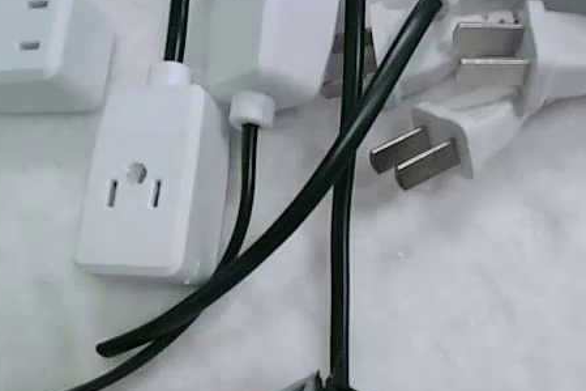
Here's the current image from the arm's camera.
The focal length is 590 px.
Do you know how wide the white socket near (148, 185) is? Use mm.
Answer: It measures about 29 mm.
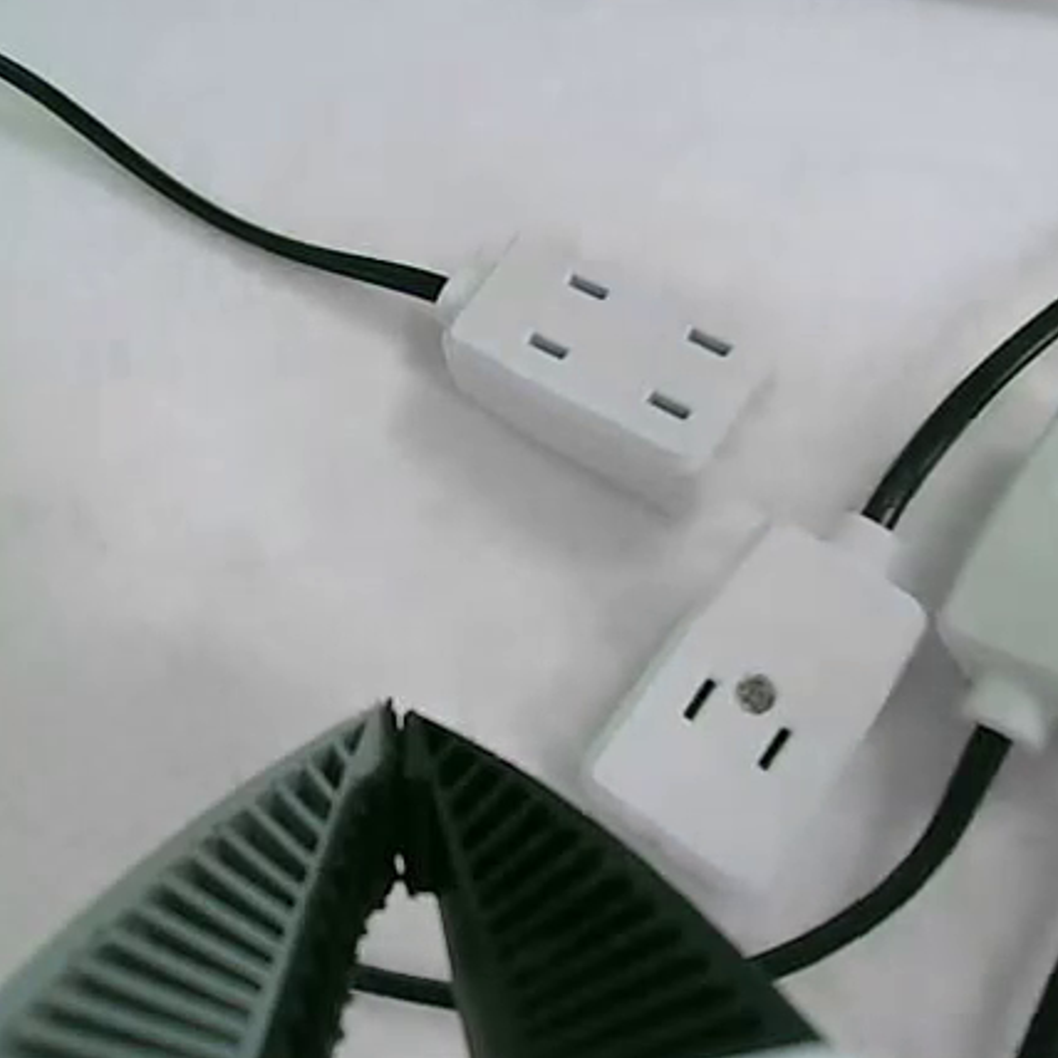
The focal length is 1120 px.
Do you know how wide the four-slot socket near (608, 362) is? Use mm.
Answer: It measures about 25 mm.
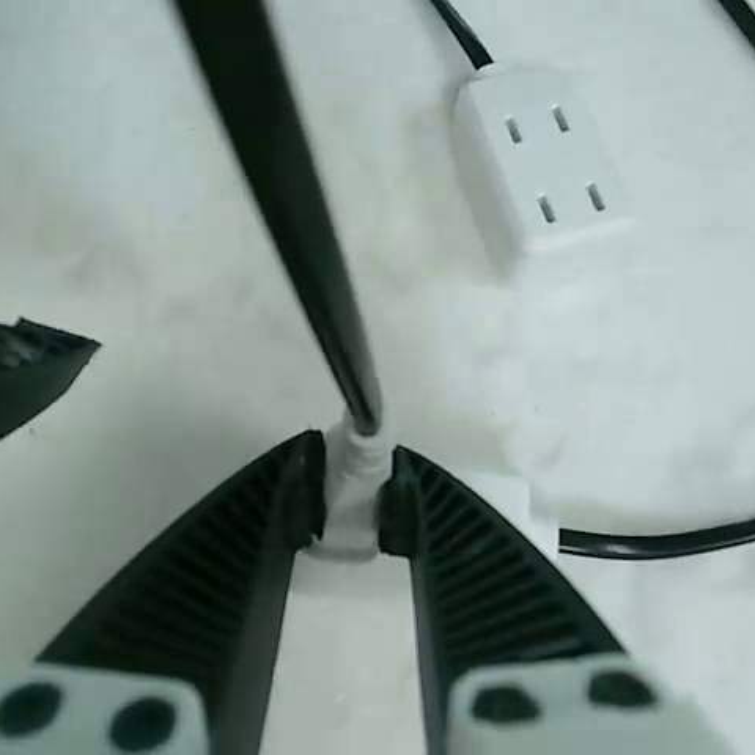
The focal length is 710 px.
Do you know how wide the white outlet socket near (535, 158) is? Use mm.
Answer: It measures about 34 mm.
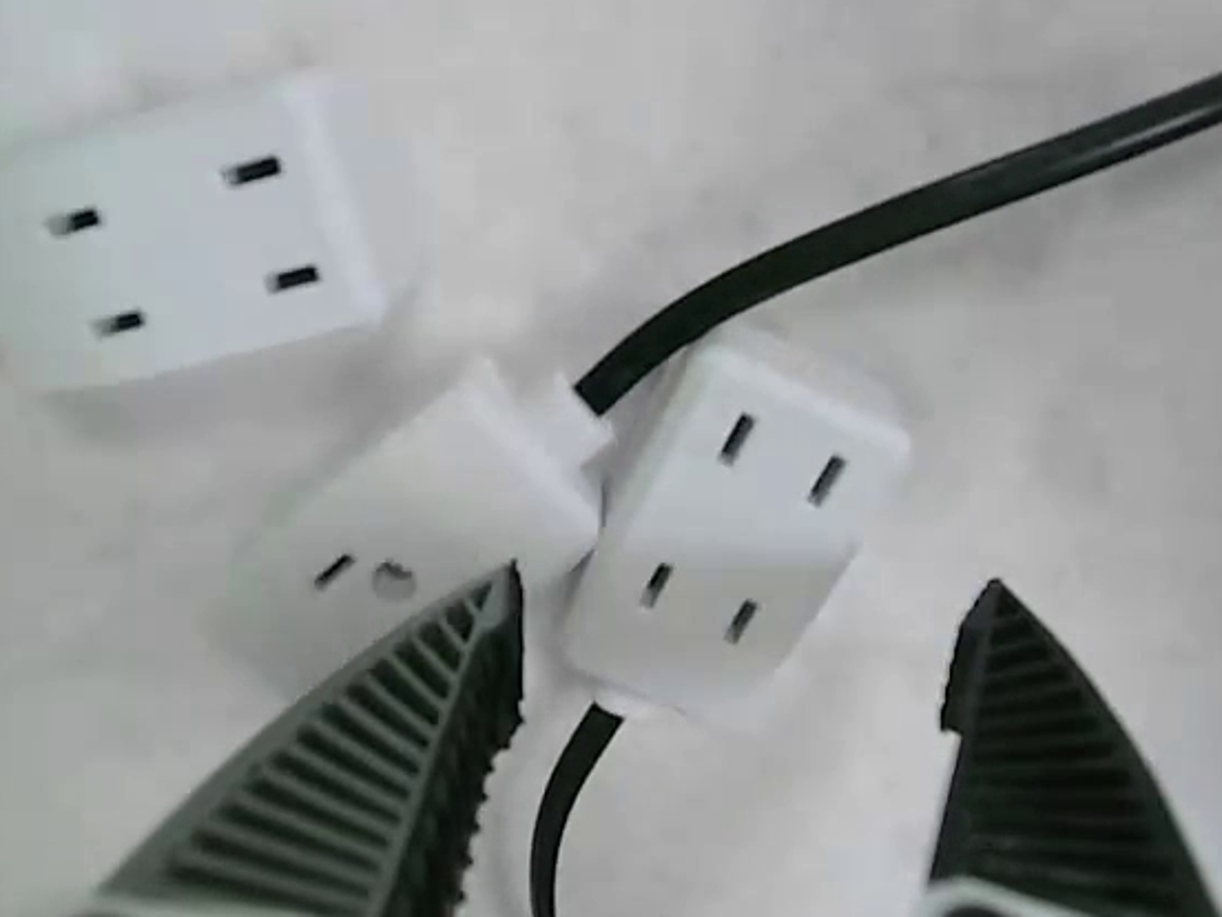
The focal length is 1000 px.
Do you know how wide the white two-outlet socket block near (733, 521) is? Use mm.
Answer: It measures about 31 mm.
